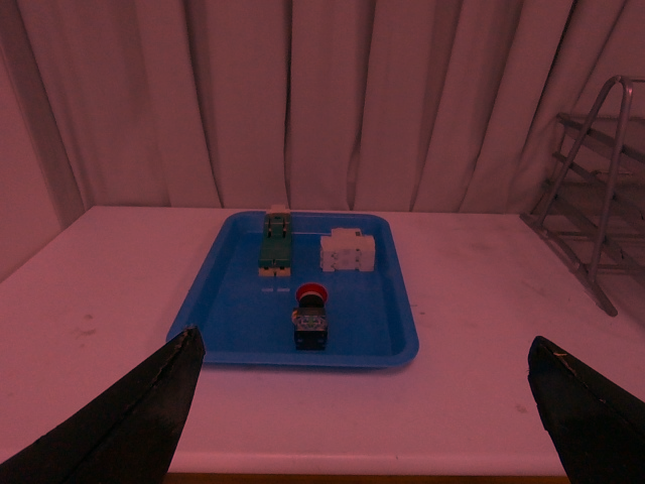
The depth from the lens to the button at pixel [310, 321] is 45cm.
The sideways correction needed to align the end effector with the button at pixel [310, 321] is 2cm left.
